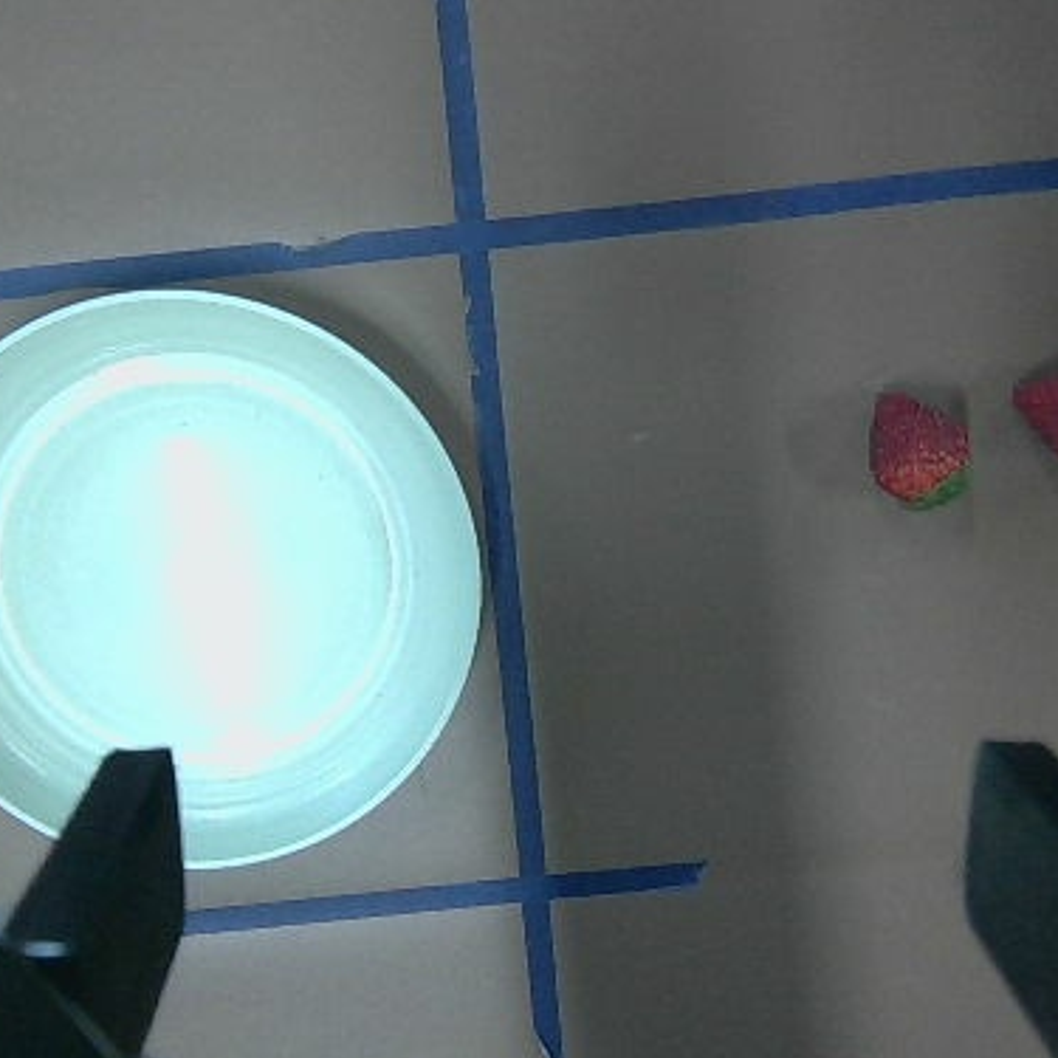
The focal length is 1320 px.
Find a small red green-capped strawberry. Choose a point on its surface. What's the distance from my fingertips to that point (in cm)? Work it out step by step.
Where the fingertips would meet: pixel (571, 786), depth ≈ 15.9 cm
Small red green-capped strawberry: pixel (915, 441), depth ≈ 43.1 cm
Ahead = object depth − fingertip depth = 43.1 − 15.9 = 27.2 cm
Right of the fingertips ≈ 13.2 cm
Down from the fingertips ≈ -4.7 cm
Distance = √(ahead² + right² + down²) = √(27.2² + 13.2² + (-4.7)²) = 30.6 cm
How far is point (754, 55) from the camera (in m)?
0.43
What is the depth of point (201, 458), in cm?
44.6
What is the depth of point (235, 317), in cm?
42.6
